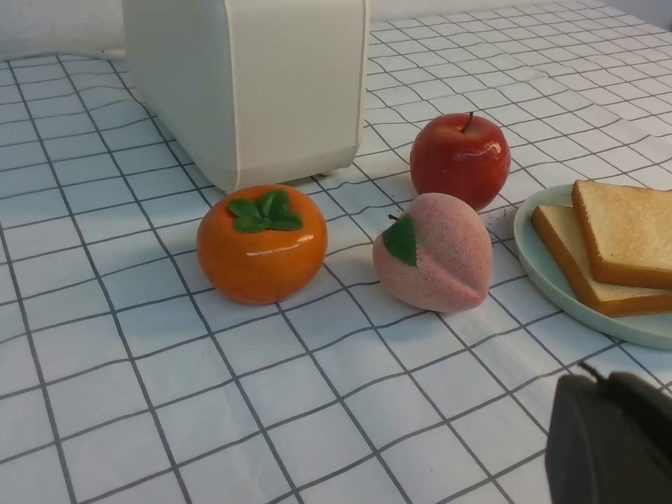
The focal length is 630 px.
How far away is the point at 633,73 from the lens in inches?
34.04

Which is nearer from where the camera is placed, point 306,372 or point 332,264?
point 306,372

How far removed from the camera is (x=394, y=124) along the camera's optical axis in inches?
26.13

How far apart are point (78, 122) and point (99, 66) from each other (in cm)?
13.7

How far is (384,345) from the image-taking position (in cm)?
40.2

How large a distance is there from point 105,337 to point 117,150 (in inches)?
9.02

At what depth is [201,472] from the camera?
0.320 metres

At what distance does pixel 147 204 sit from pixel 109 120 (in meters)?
0.148

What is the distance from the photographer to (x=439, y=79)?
778 millimetres

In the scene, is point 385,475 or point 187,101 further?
point 187,101

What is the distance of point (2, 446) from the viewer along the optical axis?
1.054ft

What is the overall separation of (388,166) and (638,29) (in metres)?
0.703

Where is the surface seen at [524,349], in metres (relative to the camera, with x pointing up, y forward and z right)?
(-0.064, 0.414, 0.124)

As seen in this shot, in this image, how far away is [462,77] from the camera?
2.594 feet

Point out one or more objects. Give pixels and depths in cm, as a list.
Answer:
- bread machine (249,85): 44.6 cm

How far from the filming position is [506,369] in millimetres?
397

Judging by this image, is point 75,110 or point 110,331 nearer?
point 110,331

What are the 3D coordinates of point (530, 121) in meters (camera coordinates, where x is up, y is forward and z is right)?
(0.148, 0.713, 0.219)
